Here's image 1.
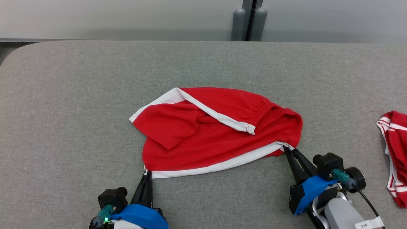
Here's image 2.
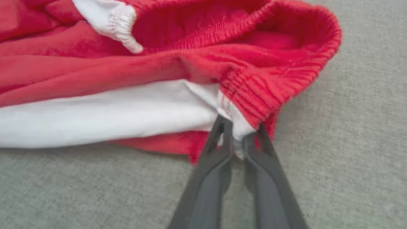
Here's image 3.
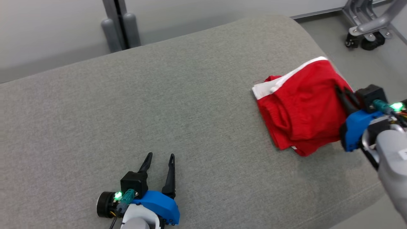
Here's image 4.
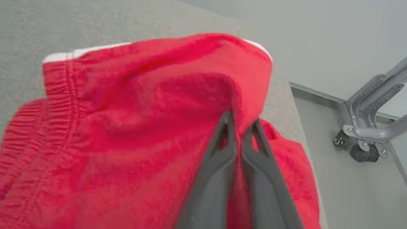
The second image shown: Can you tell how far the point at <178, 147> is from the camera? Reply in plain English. The point at <178, 147> sits about 4.7 inches away.
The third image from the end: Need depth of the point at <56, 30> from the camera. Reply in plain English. 7.6 inches.
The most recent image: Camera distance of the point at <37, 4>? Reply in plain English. 10.5 inches or so.
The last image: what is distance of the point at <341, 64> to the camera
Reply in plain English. Depth: 30.6 inches.
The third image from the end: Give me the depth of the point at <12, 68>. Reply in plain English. 6.0 inches.
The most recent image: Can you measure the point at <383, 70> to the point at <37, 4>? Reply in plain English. Close to 37.4 inches.
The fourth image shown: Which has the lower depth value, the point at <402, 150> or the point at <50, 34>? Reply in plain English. The point at <50, 34> is closer.
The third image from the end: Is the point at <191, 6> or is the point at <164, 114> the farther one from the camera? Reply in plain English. I think the point at <191, 6>.
